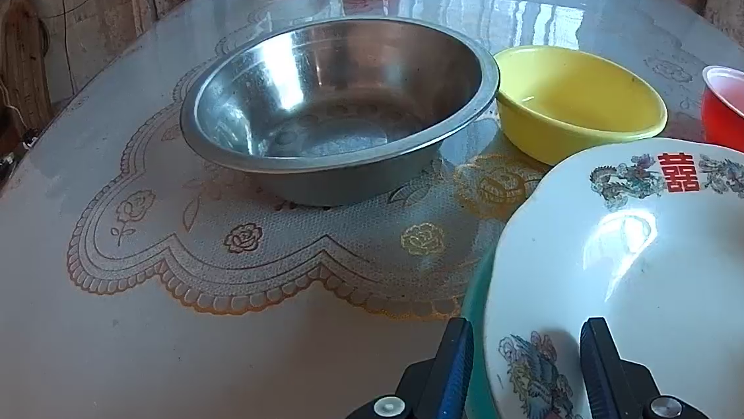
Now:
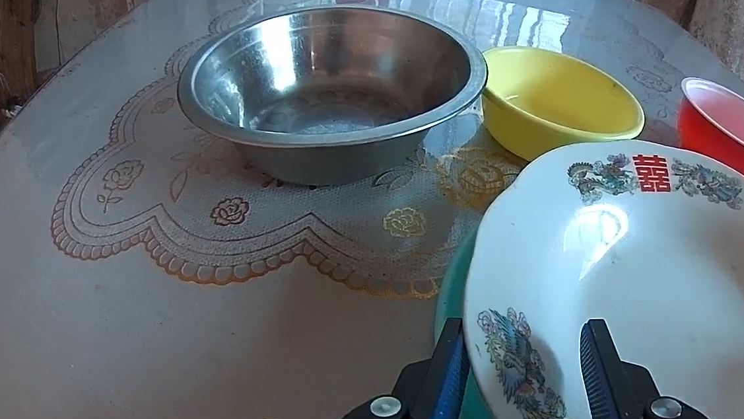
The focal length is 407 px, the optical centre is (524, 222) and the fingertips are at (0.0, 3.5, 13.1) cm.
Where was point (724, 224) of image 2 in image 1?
out of view
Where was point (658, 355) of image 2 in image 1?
[693, 365]
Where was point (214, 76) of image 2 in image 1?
[217, 103]
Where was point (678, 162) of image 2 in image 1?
[705, 159]
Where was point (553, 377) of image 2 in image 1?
[580, 400]
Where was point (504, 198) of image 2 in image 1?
[525, 210]
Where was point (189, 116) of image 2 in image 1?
[193, 147]
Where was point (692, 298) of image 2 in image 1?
[726, 304]
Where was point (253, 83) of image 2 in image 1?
[259, 104]
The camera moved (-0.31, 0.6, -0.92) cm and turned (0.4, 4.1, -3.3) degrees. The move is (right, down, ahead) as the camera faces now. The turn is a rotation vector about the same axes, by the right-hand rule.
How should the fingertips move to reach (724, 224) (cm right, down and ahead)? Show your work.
In image 1: out of view, so can't triangulate
Depth ~ 19.5 cm
Right of the camera ~ 10.5 cm
Down from the camera ~ 0.1 cm
From the fingertips = (right, down, depth) - fingertips = (10.5, 0.1, 19.5) - (0.0, 3.5, 13.1) = (10.5, -3.4, 6.4) cm
Between the fingers? no
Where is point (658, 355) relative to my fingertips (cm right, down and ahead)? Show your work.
In image 1: (693, 365)
Lens distortion: too large to triangulate
Depth ~ 15.7 cm
Right of the camera ~ 5.6 cm
Down from the camera ~ 5.5 cm
From the fingertips = (right, down, depth) - fingertips = (5.6, 5.5, 15.7) - (0.0, 3.5, 13.1) = (5.6, 2.0, 2.6) cm
Between the fingers? no
